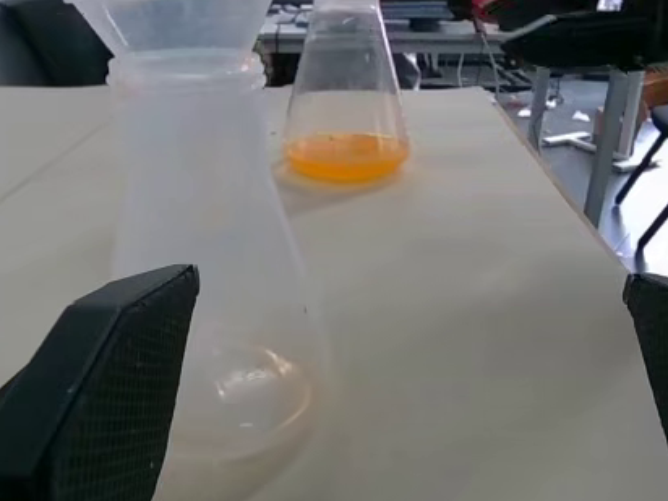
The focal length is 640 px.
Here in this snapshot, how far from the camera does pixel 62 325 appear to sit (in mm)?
75

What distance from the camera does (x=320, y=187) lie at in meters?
0.469

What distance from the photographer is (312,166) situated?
461mm

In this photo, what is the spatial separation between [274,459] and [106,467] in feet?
0.515

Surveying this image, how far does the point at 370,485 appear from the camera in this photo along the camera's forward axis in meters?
0.208

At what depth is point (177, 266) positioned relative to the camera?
103 mm

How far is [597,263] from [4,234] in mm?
359

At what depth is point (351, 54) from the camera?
1.349ft

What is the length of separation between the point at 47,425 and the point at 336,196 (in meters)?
0.395

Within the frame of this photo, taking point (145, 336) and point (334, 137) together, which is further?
point (334, 137)

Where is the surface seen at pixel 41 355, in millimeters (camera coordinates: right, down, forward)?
(-31, 11, 70)

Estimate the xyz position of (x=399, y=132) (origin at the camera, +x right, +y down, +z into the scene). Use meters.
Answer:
(0.047, -0.085, 0.458)

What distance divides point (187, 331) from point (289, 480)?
12.9cm

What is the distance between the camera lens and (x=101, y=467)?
6.8 centimetres

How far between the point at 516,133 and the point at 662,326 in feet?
1.775

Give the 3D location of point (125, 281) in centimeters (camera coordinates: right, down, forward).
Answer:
(-3.0, 0.4, 9.4)

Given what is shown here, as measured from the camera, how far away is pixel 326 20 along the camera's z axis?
40.7cm

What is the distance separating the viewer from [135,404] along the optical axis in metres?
0.077
